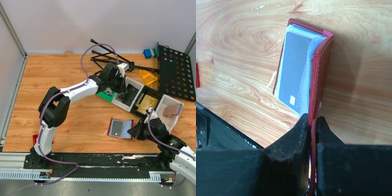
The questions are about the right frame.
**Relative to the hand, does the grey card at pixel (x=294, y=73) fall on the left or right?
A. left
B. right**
A

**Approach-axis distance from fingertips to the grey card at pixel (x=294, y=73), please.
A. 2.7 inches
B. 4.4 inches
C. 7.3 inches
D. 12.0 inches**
A

